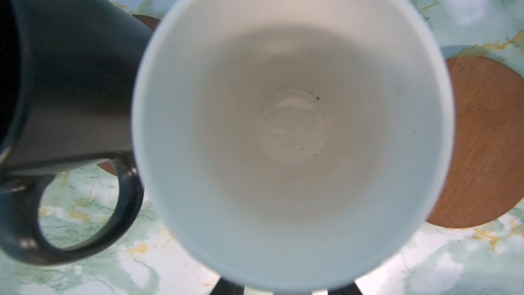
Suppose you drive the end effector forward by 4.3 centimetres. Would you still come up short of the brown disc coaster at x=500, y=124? yes
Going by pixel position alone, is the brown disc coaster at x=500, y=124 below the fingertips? no
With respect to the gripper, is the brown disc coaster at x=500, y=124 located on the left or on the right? right
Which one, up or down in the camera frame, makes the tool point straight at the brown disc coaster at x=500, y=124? up
